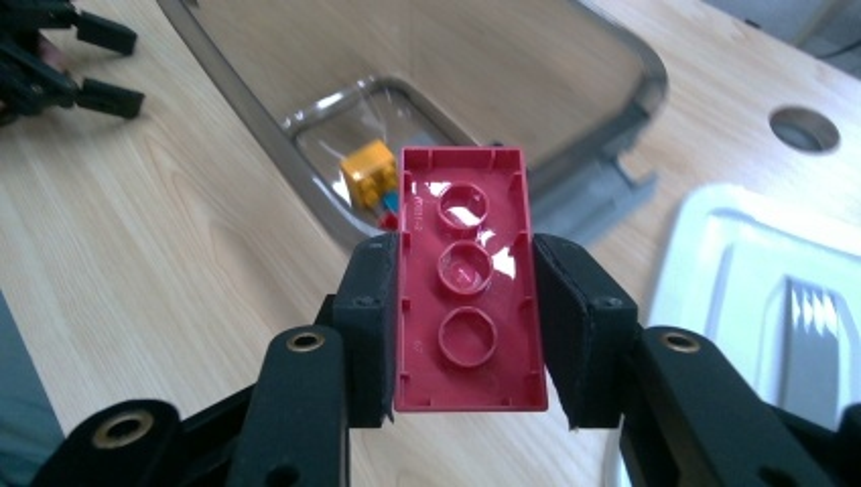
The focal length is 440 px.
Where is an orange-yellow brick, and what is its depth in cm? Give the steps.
Position in the image: (368, 171)
Endpoints: (363, 149), (379, 197)
Size in pixels = sqrt((379 - 363)^2 + (197 - 149)^2) = 51 px
True size ≈ 3.3 cm
Distance from the camera = focal length * true size / size in pixels = 440 * 3.3 / 51 = 28.5 cm
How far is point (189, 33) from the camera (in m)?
0.203
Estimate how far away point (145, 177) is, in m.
0.324
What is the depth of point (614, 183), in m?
0.195
